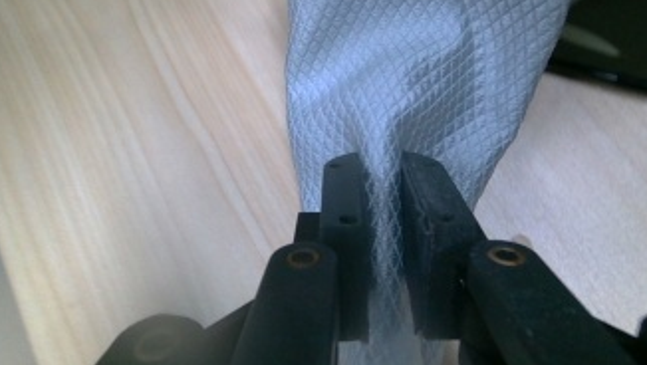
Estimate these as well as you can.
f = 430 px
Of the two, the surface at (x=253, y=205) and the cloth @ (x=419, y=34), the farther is the surface at (x=253, y=205).
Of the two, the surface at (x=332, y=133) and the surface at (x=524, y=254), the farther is the surface at (x=332, y=133).
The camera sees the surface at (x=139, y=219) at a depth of 146mm.
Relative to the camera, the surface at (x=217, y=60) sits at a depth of 149mm.
